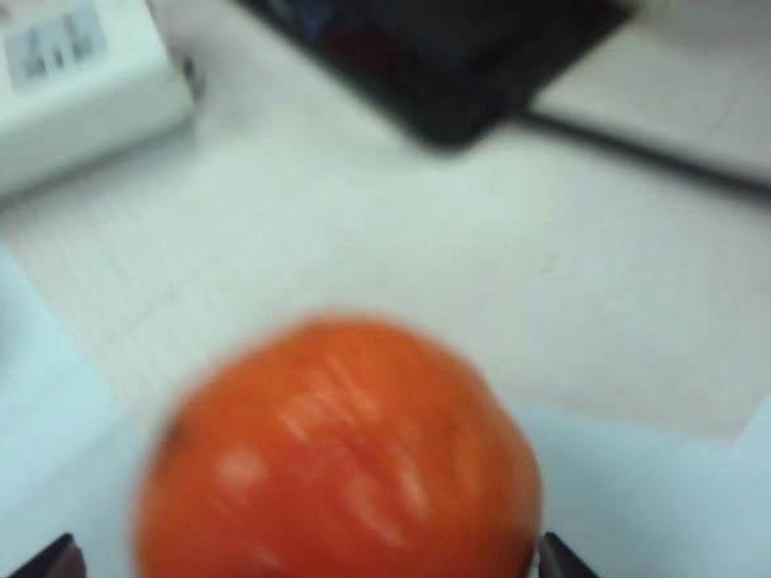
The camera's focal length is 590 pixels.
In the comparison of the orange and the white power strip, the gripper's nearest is the orange.
